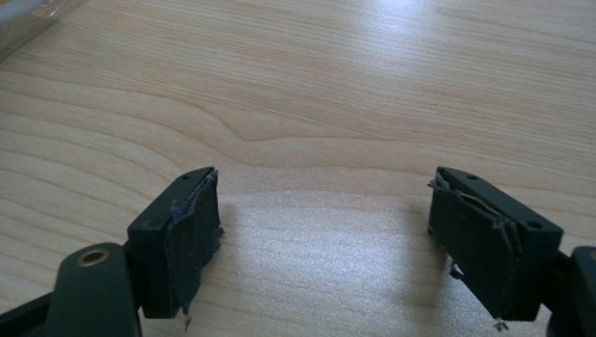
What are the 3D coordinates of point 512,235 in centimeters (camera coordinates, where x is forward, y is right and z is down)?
(6.0, 4.3, 1.3)

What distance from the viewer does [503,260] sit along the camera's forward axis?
0.062 metres

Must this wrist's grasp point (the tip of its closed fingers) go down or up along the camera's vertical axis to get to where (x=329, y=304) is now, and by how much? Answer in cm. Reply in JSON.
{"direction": "down", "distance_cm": 3.6}

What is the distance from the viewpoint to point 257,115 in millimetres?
132

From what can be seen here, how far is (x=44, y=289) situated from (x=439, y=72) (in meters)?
0.178

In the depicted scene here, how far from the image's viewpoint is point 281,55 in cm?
14.9

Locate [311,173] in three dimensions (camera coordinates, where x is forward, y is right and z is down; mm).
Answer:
(119, 5, 2)

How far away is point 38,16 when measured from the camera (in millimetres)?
159

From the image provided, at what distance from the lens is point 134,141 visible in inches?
4.94

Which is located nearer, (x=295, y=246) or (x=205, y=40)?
(x=295, y=246)

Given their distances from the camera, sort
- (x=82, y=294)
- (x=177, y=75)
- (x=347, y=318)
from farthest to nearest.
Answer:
(x=177, y=75) → (x=347, y=318) → (x=82, y=294)

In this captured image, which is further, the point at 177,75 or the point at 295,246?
the point at 177,75

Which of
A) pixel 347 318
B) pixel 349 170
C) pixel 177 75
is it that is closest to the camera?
pixel 347 318

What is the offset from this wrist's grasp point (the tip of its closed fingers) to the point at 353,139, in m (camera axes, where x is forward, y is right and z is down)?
(0.014, 0.014, -0.018)

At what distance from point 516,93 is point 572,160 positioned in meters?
0.037

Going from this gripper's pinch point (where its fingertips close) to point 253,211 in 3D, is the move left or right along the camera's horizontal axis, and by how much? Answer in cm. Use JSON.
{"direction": "left", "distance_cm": 2.5}

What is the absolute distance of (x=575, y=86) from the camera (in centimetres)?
14.1

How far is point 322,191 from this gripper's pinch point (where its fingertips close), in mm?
4

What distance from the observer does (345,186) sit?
116 millimetres

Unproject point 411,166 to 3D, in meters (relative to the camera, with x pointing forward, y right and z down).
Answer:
(0.120, 0.045, -0.001)

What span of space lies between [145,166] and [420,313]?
112 mm

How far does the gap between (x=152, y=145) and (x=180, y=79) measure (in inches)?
1.45

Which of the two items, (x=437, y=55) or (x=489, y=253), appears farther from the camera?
(x=437, y=55)

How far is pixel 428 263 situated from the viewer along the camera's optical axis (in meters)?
0.103

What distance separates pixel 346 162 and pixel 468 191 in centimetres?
5.2

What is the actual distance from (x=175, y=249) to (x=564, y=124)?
16.0 centimetres

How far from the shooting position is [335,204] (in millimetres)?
113
